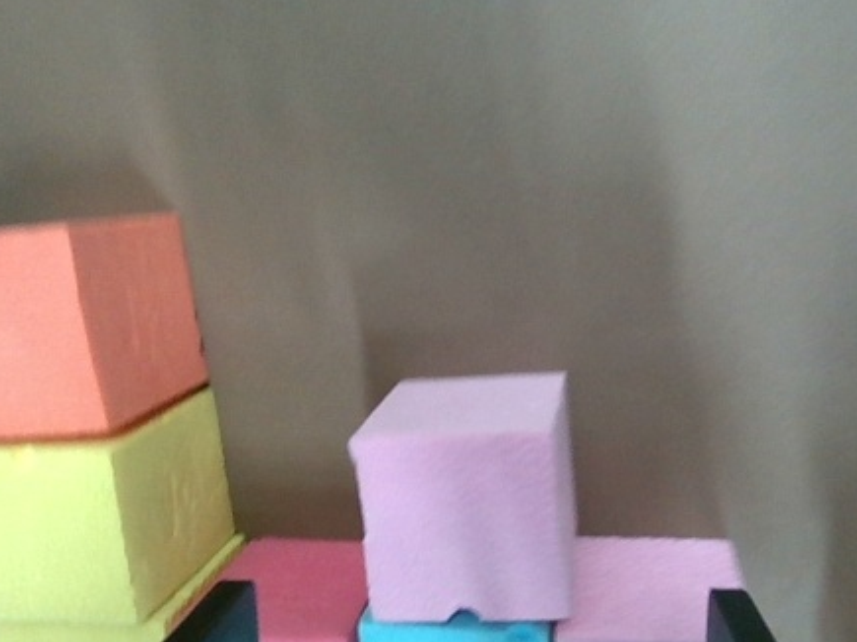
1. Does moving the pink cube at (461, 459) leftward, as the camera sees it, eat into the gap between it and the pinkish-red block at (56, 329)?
yes
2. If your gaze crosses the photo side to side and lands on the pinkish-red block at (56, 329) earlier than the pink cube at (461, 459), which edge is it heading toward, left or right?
right
